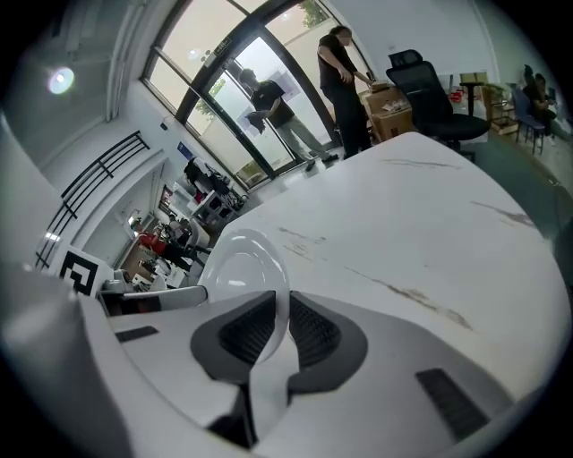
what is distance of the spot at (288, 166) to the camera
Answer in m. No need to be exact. 2.79 m
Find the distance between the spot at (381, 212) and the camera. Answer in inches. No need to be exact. 7 in
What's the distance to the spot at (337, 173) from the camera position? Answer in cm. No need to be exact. 30 cm
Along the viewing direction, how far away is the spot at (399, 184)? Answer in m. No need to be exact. 0.17 m
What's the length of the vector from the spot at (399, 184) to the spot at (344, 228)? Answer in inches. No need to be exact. 5 in
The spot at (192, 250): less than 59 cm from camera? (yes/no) No
